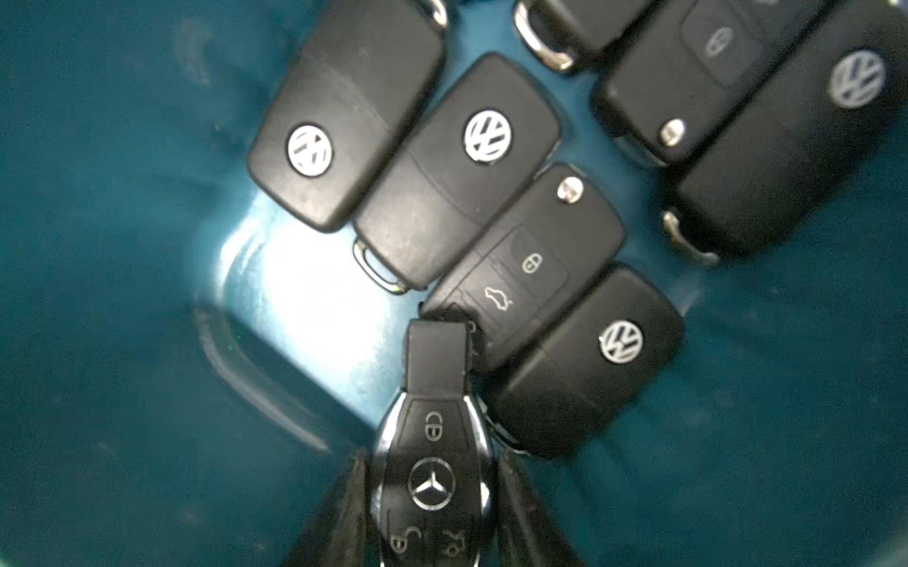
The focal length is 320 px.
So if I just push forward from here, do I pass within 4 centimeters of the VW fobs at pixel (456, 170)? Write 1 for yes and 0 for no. 0
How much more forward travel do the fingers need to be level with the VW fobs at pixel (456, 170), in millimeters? 28
